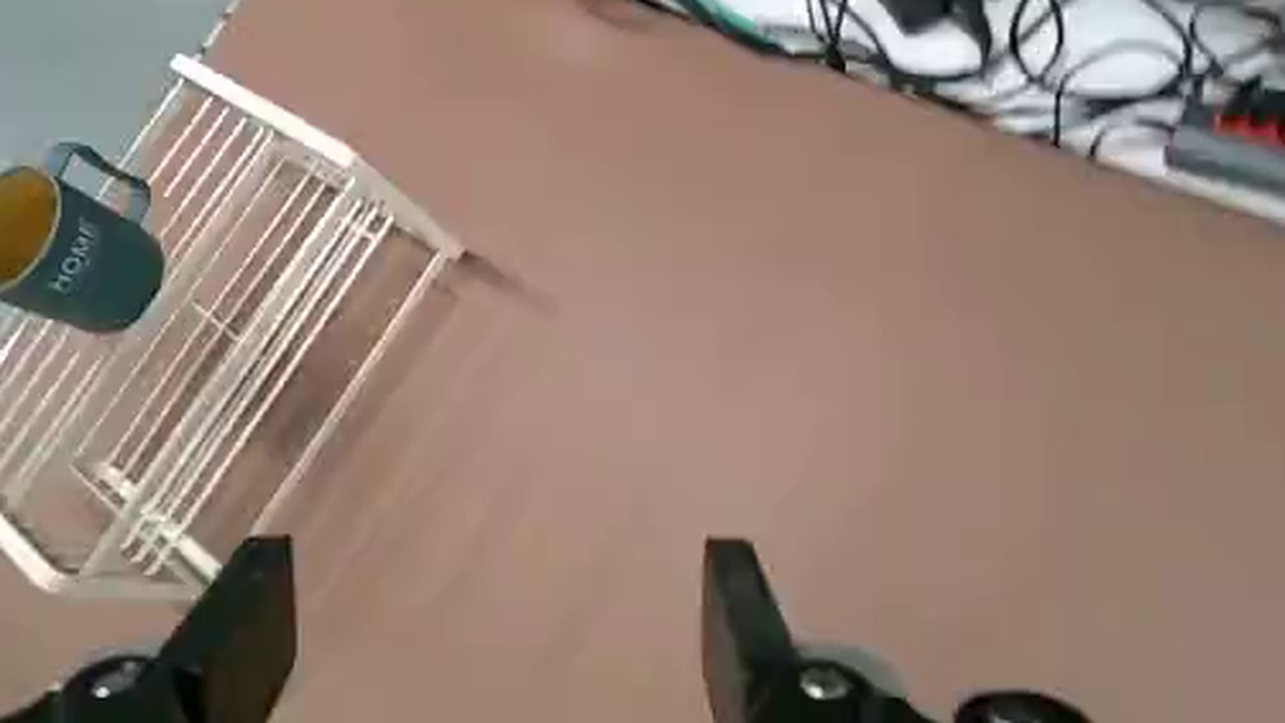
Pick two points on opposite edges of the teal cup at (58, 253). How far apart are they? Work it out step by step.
Physical size ≈ 10.8 cm
Edge pixels: (36, 316), (96, 152)
Apparent size = √((96 - 36)² + (316 - 152)²) = 175 px
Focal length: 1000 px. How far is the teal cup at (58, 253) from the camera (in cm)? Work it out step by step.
Depth = focal length · physical size / apparent size = 1000 · 10.8 / 175 = 61.7 cm
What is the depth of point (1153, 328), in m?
0.597
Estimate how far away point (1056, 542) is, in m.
0.572
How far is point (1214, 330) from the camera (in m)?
0.586
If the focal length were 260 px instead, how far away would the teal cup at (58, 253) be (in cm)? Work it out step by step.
Depth = focal length · physical size / apparent size = 260 · 10.8 / 175 = 16.0 cm
